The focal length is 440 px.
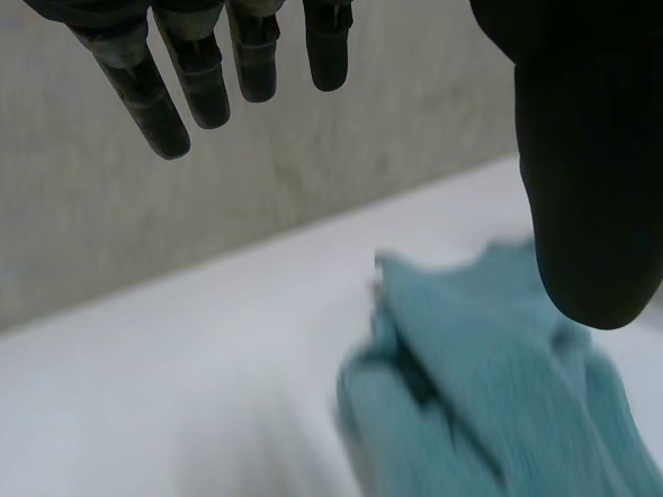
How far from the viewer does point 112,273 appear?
72.3 centimetres

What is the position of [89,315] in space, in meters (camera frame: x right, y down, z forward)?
(-0.336, 0.093, 0.618)

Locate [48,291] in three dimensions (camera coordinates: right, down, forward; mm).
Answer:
(-437, 67, 690)

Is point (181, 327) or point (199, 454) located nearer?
point (199, 454)

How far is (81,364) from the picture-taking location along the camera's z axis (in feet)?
1.68

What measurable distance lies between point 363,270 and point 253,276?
0.16m

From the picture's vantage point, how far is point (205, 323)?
1.756ft

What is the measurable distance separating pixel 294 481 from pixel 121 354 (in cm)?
29.5

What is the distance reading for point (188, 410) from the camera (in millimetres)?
404

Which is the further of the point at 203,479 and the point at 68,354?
the point at 68,354

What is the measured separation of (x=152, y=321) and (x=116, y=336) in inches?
1.77

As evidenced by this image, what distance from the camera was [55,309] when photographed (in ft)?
2.17

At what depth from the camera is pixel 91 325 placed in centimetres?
59.0

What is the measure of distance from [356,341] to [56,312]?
0.48 m

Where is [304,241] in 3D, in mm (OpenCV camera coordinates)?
(-42, -11, 692)

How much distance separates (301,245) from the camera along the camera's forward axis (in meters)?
0.68

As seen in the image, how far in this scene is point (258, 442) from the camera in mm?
355

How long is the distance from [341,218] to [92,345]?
16.07 inches

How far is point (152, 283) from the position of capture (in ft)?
2.20

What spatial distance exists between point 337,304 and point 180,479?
0.24 metres

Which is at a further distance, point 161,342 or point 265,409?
point 161,342
